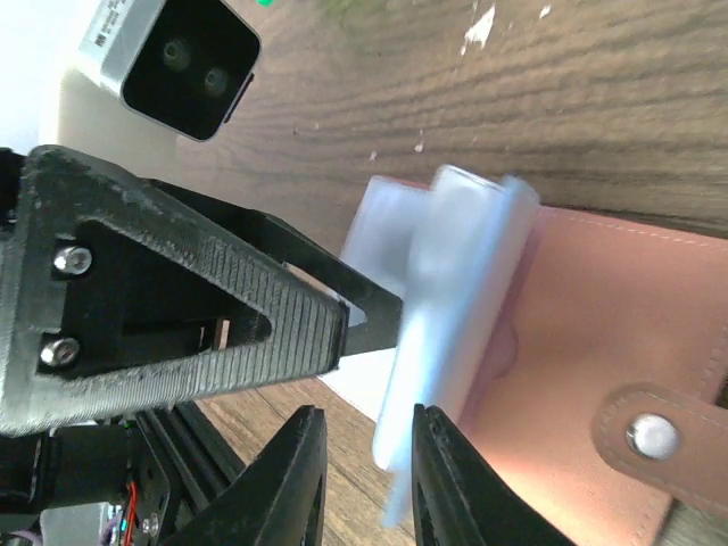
depth from camera for the point at <642, 381>
Answer in millimetres. Tell me briefly.
Answer:
Estimated at 127 mm.
Along the viewing direction, how far away is the point at <369, 131>? Answer in millimetres. Tell me briefly.
Answer:
Roughly 247 mm.
How far does the point at <253, 367> lie from the point of view of this shot? Answer in millimetres. Tell me briefly.
Answer:
Close to 99 mm.
Between the point at <633, 513> and the point at <138, 66>, how far is it? Answer in millimetres. Tell me briefly.
Answer:
Around 186 mm.
